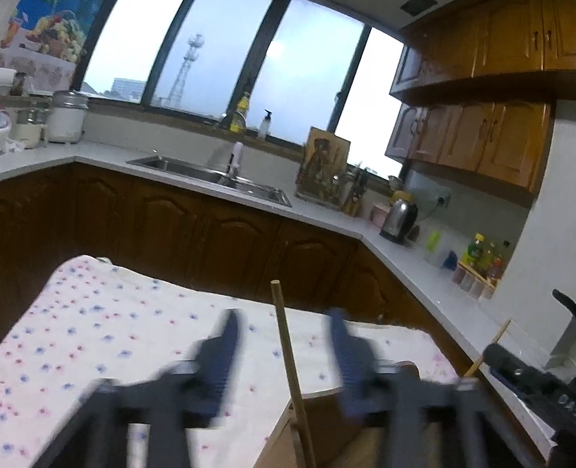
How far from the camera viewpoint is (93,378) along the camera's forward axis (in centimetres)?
18.9

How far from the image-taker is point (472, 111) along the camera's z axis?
98.7 centimetres

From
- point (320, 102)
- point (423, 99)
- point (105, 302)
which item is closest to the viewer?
point (105, 302)

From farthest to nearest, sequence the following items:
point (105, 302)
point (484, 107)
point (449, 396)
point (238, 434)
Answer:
point (484, 107), point (105, 302), point (238, 434), point (449, 396)

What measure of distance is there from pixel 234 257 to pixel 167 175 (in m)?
0.45

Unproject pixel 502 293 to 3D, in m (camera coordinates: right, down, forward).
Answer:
(0.767, 0.200, 0.737)

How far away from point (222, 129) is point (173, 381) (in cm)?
159.2

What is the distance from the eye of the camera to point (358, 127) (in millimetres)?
1778

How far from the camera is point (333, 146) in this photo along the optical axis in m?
1.48

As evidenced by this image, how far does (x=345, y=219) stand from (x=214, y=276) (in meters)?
0.72

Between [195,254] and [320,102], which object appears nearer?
[195,254]

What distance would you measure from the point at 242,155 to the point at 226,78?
584 mm

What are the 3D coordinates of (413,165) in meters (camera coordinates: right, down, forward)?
(0.899, -0.497, 1.769)

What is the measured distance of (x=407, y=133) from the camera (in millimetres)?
1538

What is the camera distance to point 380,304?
37.70 inches

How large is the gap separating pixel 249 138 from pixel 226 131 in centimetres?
14.0

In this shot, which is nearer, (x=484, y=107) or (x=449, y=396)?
(x=449, y=396)

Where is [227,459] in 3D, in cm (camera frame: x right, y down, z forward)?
(-5.2, 19.5, 17.2)

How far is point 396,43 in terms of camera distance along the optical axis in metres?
1.60

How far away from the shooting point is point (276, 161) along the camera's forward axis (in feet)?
5.22

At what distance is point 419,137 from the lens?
1402mm

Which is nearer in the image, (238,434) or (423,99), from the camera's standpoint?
(238,434)

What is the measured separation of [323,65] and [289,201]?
3.516ft
